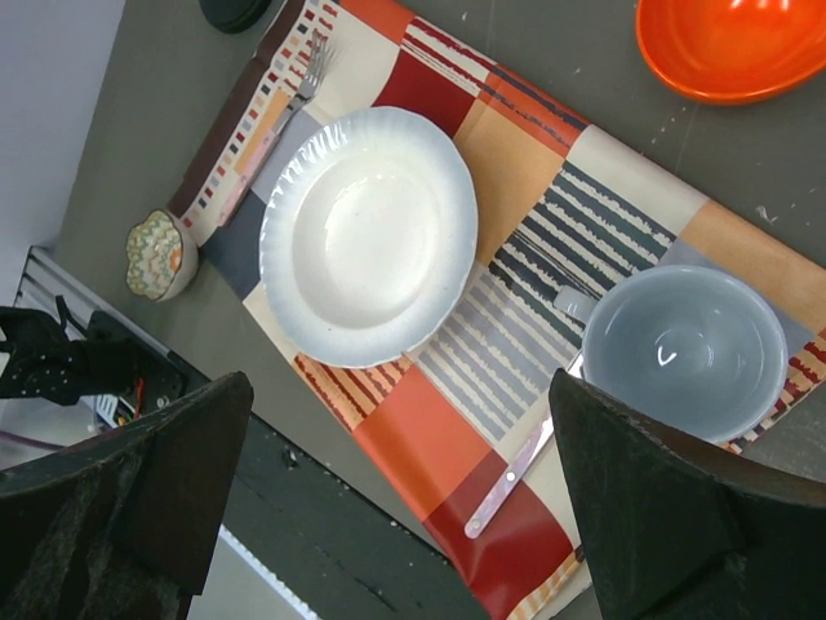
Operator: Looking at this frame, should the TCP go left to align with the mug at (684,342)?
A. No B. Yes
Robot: A
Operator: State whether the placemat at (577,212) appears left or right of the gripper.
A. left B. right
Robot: B
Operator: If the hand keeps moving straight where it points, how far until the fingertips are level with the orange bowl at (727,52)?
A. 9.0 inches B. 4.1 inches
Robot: A
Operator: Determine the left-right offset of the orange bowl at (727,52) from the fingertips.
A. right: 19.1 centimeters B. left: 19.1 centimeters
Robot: A
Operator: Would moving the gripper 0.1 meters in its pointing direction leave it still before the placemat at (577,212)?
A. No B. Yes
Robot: B
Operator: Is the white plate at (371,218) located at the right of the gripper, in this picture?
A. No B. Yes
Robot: A
